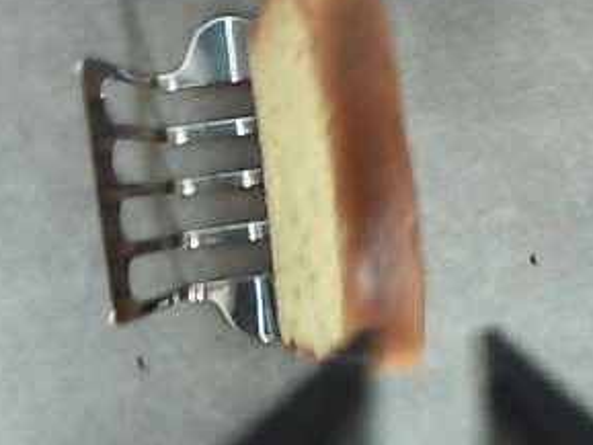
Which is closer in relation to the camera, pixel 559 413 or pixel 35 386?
pixel 559 413

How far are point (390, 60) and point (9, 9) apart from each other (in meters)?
0.190

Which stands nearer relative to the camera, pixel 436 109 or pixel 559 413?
pixel 559 413

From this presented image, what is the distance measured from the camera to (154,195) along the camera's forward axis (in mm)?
351

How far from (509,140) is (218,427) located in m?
0.151

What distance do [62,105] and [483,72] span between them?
155 millimetres

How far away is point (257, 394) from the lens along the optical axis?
352 millimetres

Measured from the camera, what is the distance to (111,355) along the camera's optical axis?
1.162 feet

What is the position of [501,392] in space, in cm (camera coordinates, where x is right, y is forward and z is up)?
(2.8, 12.7, -2.4)

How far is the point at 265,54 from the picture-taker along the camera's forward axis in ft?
0.895

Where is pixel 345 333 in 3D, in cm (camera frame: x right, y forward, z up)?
(1.1, 21.8, -2.6)

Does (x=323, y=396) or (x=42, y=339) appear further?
(x=42, y=339)

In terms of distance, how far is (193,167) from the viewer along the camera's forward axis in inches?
13.81

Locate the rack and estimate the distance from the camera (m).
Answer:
(179, 187), 0.350 m

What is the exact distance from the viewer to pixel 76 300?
0.354m

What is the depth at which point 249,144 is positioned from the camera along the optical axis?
1.147 ft

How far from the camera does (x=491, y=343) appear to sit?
34.2 cm

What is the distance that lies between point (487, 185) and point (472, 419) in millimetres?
88
